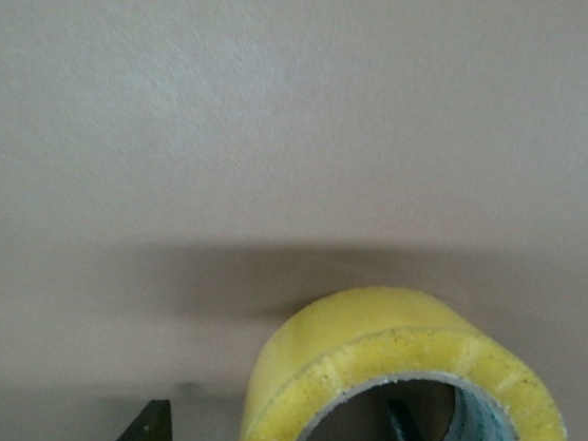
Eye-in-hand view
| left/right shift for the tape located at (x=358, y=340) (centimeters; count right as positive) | 2.6 |
